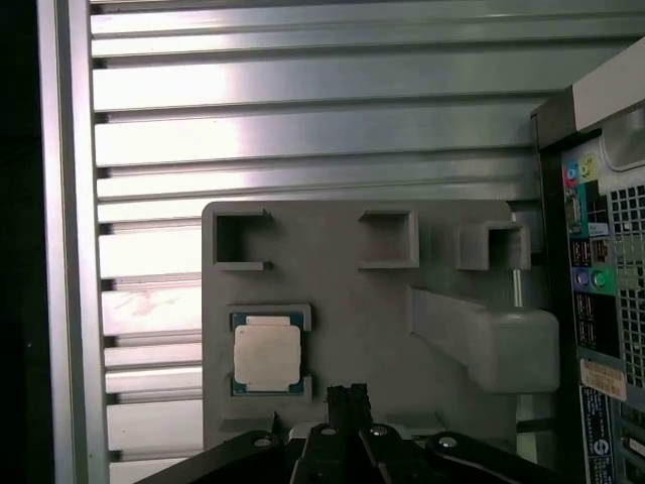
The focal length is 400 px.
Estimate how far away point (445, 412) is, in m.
0.277
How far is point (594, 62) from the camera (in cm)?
29.3
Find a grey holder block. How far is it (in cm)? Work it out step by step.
Position in the image: (494, 237)
Edge pixels: (458, 247), (529, 244)
Span in the image = sqrt((529 - 458)^2 + (247 - 244)^2) = 71 px
True span ≈ 4.5 cm
Depth = focal length * true span / span in the image = 400 * 4.5 / 71 = 25.4 cm
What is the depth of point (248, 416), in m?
0.271
